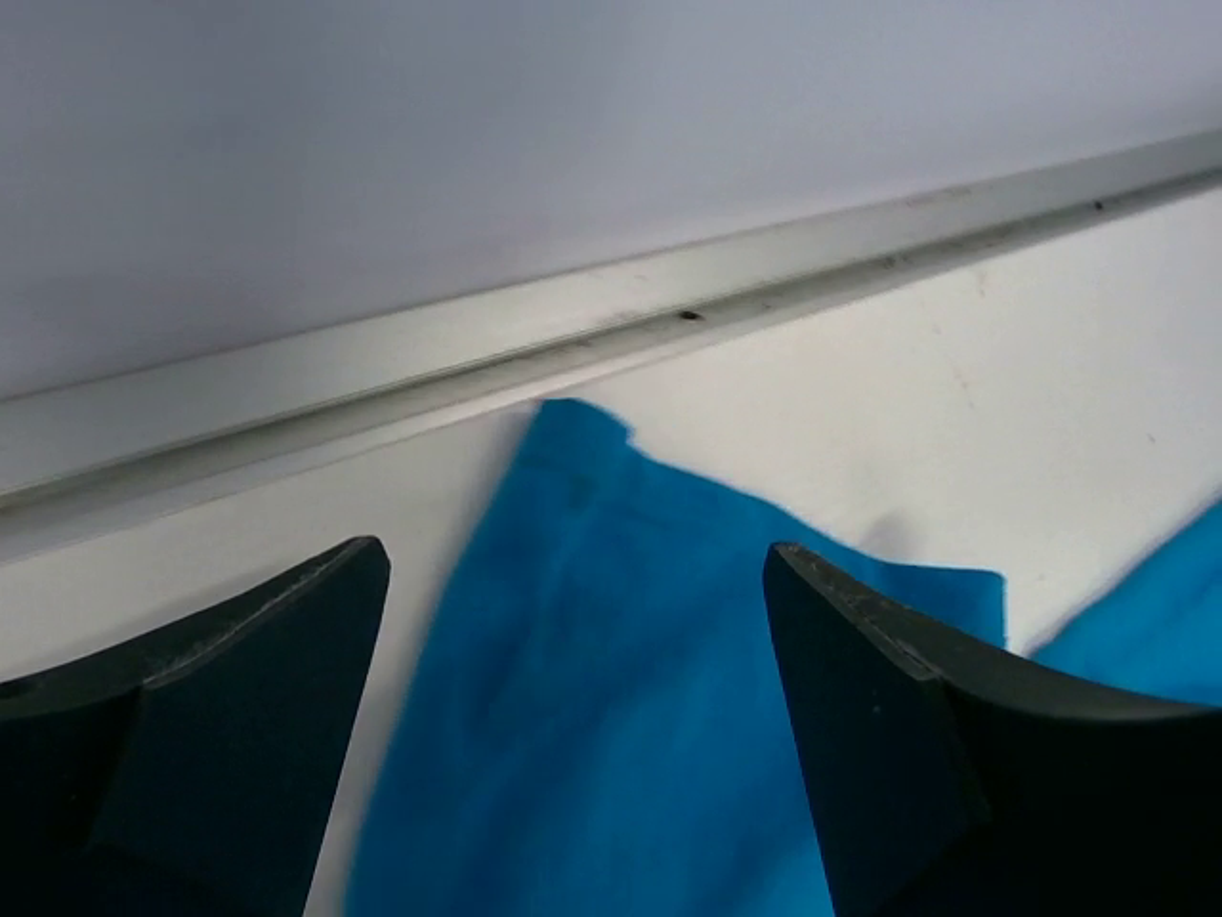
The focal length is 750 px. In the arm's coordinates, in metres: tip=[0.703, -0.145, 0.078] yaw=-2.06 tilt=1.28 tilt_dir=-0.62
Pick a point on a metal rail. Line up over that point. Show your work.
Metal rail: at (688, 306)
Where the gripper would land: (521, 588)
Offset right in the image ≈ 0.045 m
Offset up in the image ≈ 0.087 m
Image right, in the arm's axes = (cos(yaw), sin(yaw)) = (cos(-2.06), sin(-2.06)) = (-0.470, -0.883)
Image up, in the arm's axes = (-sin(yaw), cos(yaw)) = (0.883, -0.470)
Move = offset right × image right + offset up × image up = 0.045 × (-0.470, -0.883) + 0.087 × (0.883, -0.470) = (0.056, -0.081) m
Target = tip + move = (0.703, -0.145) + (0.056, -0.081) = (0.759, -0.226) m
Distance to move = √(0.056² + (-0.081)²) = 0.098 m
Lined up already (within 0.02 m)? 0.098 ≥ 0.02, so no
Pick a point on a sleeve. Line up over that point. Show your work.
Sleeve: at (631, 688)
Where the gripper would land: (521, 588)
Offset right in the image ≈ 0.029 m
Offset up in the image ≈ -0.022 m
Image right, in the arm's axes = (cos(yaw), sin(yaw)) = (cos(-2.06), sin(-2.06)) = (-0.470, -0.883)
Image up, in the arm's axes = (-sin(yaw), cos(yaw)) = (0.883, -0.470)
Move = offset right × image right + offset up × image up = 0.029 × (-0.470, -0.883) + (-0.022) × (0.883, -0.470) = (-0.033, -0.015) m
Target = tip + move = (0.703, -0.145) + (-0.033, -0.015) = (0.670, -0.160) m
Distance to move = √((-0.033)² + (-0.015)²) = 0.036 m
Lined up already (within 0.02 m)? 0.036 ≥ 0.02, so no
